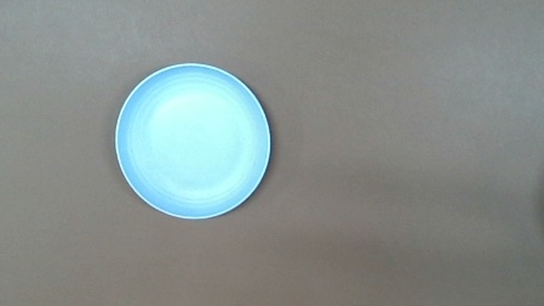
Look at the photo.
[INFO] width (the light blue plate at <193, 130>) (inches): 7.8
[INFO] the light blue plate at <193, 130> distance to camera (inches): 24.3
